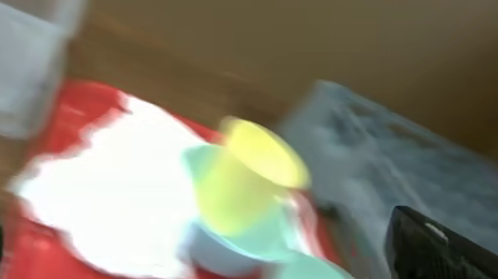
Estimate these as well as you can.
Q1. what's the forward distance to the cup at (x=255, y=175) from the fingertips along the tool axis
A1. The cup at (x=255, y=175): 7.0 inches.

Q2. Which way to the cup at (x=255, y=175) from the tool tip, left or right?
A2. That's right.

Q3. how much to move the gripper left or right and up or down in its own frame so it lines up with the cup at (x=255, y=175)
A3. Go 1.9 inches to the right and 5.1 inches down.

